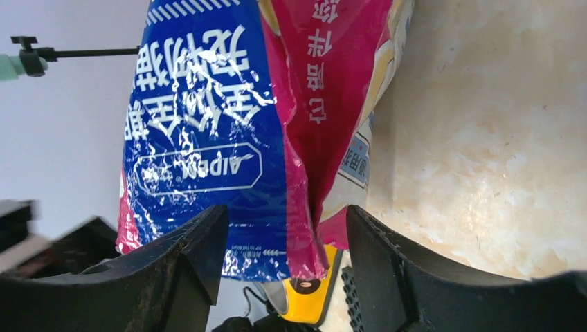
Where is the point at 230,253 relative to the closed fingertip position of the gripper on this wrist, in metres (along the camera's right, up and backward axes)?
(-0.028, -0.022, 0.000)

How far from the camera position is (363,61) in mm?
138

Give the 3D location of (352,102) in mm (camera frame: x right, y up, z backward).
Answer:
(27, 30, -139)

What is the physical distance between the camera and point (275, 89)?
0.426ft

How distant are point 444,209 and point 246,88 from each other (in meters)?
0.180

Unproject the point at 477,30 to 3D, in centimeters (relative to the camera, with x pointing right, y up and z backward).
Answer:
(11.2, 8.4, -18.0)

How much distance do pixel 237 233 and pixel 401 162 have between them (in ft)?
0.554

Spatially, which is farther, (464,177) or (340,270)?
(340,270)

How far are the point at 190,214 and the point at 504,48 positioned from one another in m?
0.199

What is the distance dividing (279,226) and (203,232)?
0.143ft

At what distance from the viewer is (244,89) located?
14.0 cm

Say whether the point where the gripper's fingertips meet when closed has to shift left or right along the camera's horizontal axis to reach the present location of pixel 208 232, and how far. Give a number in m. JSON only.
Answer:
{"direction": "left", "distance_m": 0.027}

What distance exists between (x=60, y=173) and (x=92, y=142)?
0.093 m

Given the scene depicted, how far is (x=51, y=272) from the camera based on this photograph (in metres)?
0.305

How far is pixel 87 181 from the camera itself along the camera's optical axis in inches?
26.50

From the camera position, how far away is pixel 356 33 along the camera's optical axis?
0.137 m

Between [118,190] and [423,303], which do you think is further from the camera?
[118,190]

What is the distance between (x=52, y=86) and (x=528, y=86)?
78.6 centimetres

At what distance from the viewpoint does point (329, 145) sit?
0.137 metres

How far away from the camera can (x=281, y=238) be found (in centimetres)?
14.0

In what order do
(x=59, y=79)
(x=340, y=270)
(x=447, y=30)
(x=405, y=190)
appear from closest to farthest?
(x=447, y=30), (x=405, y=190), (x=340, y=270), (x=59, y=79)

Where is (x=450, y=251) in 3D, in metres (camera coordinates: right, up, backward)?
(0.124, -0.066, -0.235)

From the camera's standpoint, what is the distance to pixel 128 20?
2.165 ft

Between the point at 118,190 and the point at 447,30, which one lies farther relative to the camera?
the point at 118,190

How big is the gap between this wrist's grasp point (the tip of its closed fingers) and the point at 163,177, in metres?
0.070

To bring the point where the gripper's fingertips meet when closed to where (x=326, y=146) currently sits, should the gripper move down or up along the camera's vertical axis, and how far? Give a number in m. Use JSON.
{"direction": "up", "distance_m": 0.030}

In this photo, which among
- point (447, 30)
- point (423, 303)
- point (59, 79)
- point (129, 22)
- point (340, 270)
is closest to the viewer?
point (423, 303)
